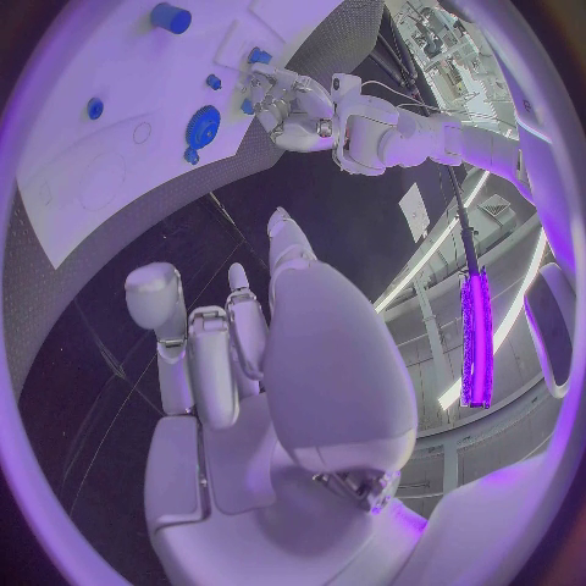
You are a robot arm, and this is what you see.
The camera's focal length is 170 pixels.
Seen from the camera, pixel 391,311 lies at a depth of 267.0 cm.
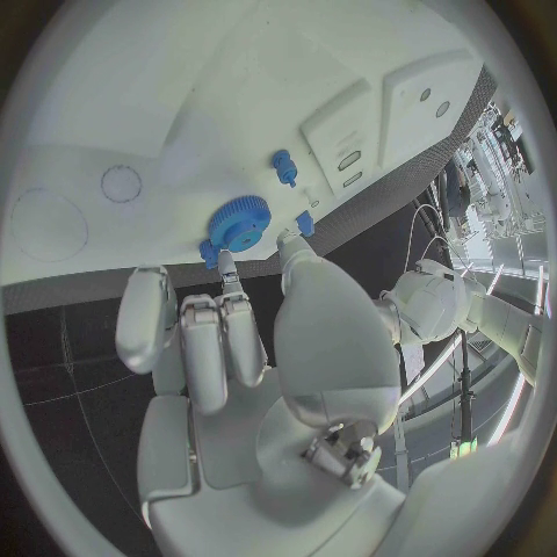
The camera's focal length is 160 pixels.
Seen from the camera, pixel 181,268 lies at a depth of 20.4 cm.
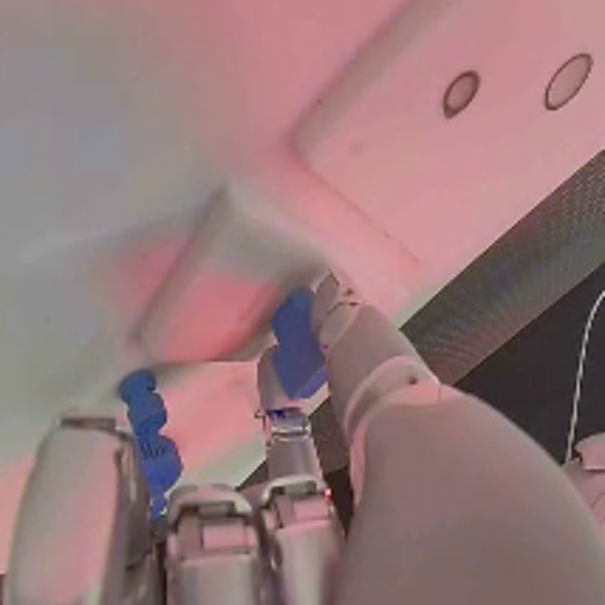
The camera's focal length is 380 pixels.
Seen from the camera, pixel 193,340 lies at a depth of 12.8 cm.
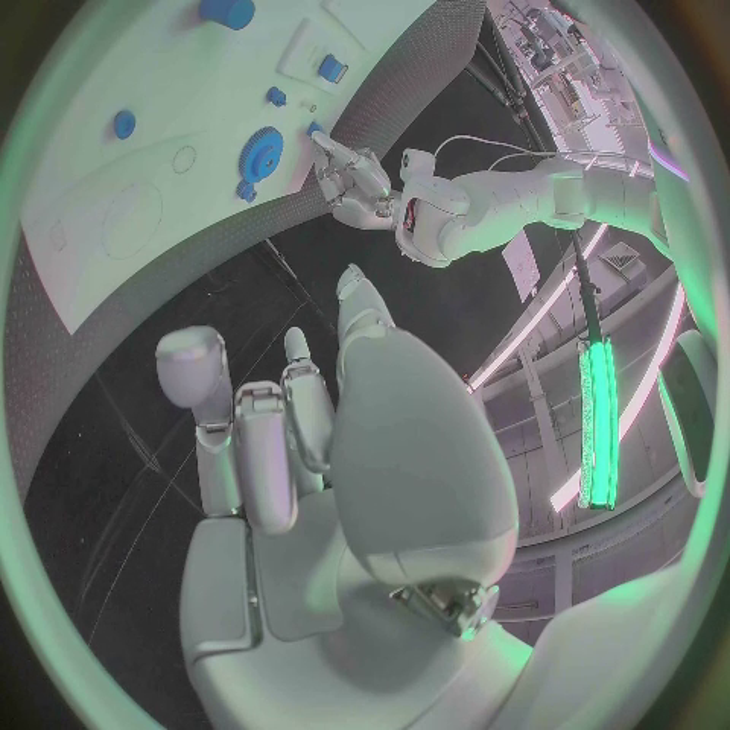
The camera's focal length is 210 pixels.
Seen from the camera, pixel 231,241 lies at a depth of 29.3 cm.
